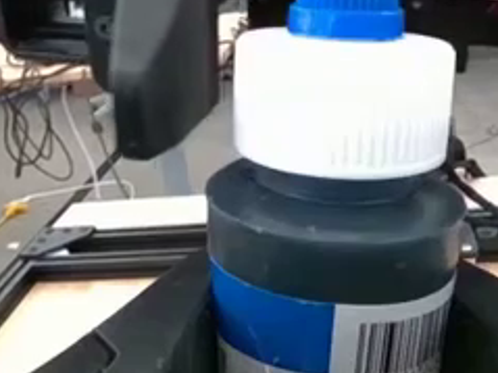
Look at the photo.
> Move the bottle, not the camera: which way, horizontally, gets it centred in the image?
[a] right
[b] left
b
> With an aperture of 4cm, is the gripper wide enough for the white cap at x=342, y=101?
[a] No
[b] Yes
b
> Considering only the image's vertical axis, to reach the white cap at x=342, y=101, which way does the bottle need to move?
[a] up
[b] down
a
